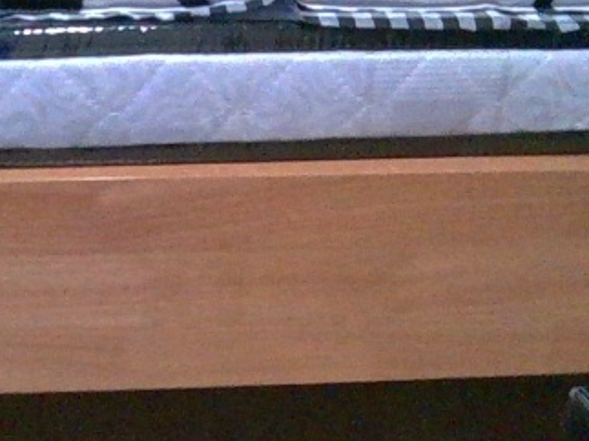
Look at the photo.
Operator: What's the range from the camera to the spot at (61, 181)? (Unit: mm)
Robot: About 409 millimeters
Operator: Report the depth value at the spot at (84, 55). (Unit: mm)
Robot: About 414 millimeters
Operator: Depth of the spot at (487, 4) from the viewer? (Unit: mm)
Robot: About 470 millimeters
